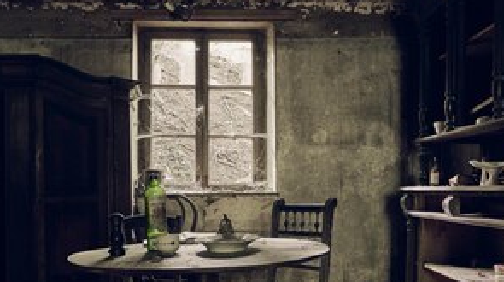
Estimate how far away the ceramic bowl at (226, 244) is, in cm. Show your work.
Opposite edges: (202, 243), (255, 241)
Actual size ≈ 21.4 cm
Size in pixels = sqrt((255 - 202)^2 + (243 - 241)^2) = 53 px
Focal length ≈ 510 px
Distance from the camera = focal length * actual size / size in pixels = 510 * 21.4 / 53 = 205.9 cm
